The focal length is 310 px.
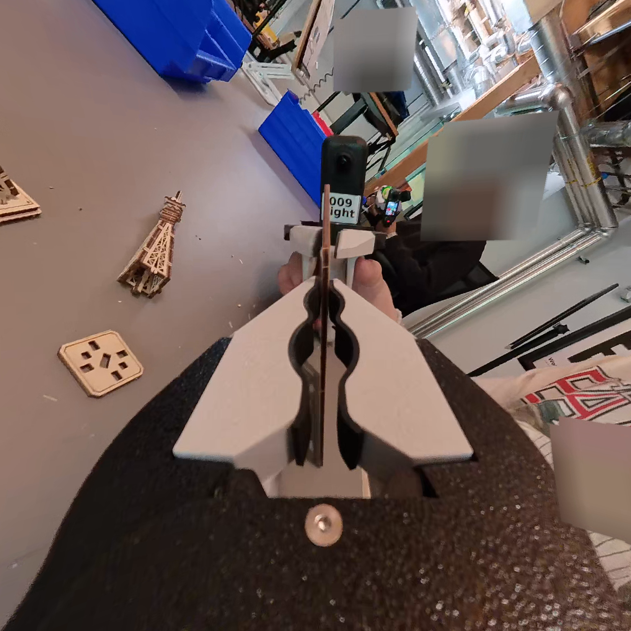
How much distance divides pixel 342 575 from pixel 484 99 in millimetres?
4403

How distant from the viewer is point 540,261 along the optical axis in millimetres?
3462

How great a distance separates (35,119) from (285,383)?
0.233m

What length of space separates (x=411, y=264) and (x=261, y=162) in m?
0.697

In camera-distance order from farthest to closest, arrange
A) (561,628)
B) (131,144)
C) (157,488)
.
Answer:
(131,144)
(157,488)
(561,628)

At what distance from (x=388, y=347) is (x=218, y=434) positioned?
5.2 centimetres

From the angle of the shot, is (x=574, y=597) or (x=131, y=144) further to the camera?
(x=131, y=144)

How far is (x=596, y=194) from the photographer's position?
3.008 m

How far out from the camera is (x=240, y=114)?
60.3 centimetres

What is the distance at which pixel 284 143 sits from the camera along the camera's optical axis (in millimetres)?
677

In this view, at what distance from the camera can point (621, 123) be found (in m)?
2.485

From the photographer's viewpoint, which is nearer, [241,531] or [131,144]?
[241,531]

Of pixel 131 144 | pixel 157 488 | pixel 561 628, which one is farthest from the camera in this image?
pixel 131 144

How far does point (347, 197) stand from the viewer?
1.036 ft

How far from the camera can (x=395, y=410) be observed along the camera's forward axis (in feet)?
0.241

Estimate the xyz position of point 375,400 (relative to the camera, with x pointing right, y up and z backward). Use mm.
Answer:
(15, -21, -76)

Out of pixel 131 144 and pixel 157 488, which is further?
pixel 131 144

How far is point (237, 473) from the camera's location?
0.201ft

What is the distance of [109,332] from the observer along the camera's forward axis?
0.485ft

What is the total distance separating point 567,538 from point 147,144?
0.343m

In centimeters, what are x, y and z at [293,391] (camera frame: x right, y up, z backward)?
(-0.5, -1.9, -7.9)

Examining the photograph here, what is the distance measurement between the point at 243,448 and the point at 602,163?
4594 millimetres

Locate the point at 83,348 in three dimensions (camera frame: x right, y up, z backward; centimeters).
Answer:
(-9.9, -1.4, -13.6)
